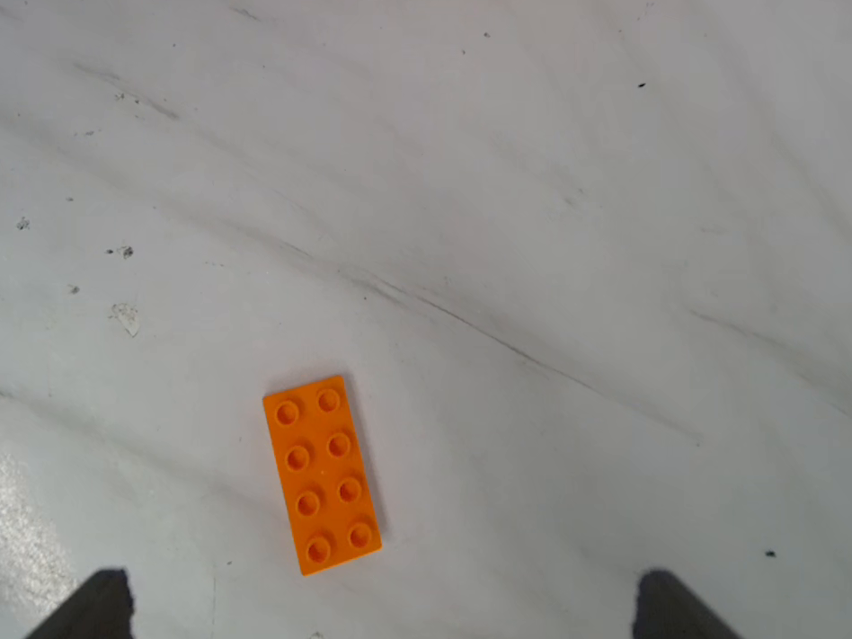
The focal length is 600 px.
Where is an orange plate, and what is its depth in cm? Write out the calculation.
Pixel: (321, 462)
Opposite edges: (281, 484), (364, 466)
Size in pixels = √((364 − 281)² + (484 − 466)²) = 85 px
True size ≈ 3.2 cm
Distance = focal length × true size / size in pixels = 600 × 3.2 / 85 = 22.6 cm
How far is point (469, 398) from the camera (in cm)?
25.2
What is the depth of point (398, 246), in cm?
25.5
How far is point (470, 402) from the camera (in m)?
0.252
